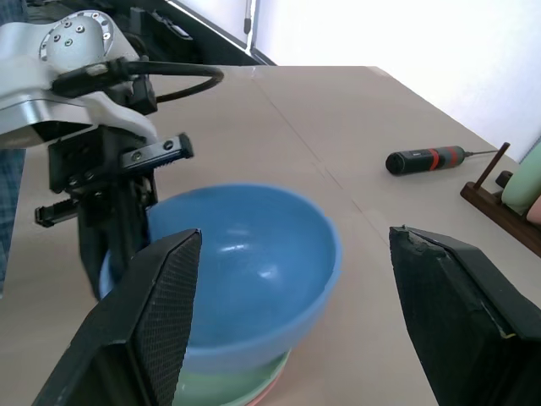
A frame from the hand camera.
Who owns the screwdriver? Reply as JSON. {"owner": null, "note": "can't tell from the photo"}
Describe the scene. A blue bowl sits on top of a green one on a beige tabletop, with a black and white robot arm reaching in at the left. A dark screwdriver with red bands lies farther back, near a wooden rack holding green and pink items. Black gripper fingers frame the view at the bottom.
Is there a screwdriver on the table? Yes, there is.
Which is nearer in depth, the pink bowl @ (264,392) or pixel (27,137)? pixel (27,137)
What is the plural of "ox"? Oxen
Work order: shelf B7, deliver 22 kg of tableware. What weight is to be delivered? The work order calls for 22 kg.
